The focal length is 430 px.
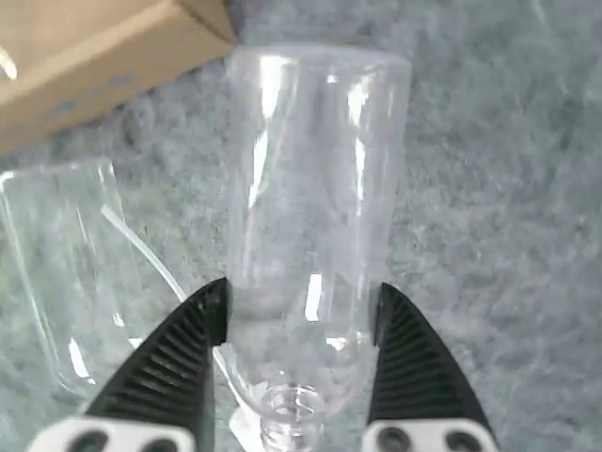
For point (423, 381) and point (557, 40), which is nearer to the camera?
point (423, 381)

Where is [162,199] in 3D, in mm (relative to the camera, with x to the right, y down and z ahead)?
(-59, -11, 188)

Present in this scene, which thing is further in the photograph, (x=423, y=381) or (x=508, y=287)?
(x=508, y=287)

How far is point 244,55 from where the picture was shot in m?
0.164

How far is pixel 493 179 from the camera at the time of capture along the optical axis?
0.158 m

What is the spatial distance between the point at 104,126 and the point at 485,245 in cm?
16.4

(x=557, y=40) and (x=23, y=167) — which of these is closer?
(x=557, y=40)

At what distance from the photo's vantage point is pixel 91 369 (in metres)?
0.227

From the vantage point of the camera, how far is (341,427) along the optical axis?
0.198 metres

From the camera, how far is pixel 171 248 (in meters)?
0.193

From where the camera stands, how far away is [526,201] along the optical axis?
0.158 m

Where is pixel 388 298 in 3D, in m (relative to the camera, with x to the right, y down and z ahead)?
(0.027, 0.022, 0.126)

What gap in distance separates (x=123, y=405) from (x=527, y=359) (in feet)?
0.511

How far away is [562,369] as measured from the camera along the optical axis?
17.0 centimetres

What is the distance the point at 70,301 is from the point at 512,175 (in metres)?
0.210

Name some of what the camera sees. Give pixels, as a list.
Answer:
- uncapped clear bottle (310, 217)

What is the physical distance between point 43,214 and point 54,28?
8.4cm

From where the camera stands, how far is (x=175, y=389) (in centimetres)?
8.9
